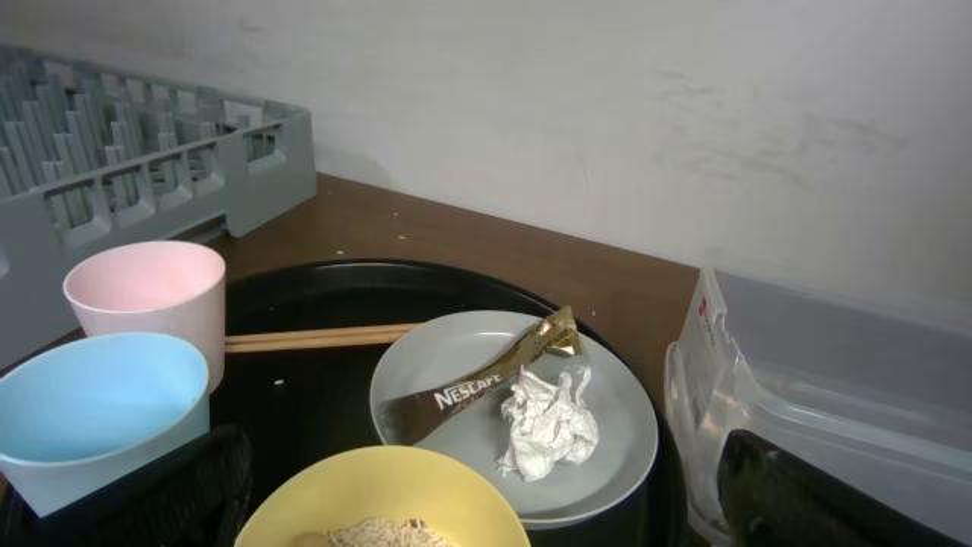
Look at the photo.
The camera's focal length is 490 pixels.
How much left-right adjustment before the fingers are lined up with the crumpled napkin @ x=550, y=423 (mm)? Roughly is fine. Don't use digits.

Right by forty-one millimetres

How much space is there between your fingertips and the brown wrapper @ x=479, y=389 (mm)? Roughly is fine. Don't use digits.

Two hundred twenty-three millimetres

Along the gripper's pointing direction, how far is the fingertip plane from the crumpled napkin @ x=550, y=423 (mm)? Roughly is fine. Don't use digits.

One hundred sixty-three millimetres

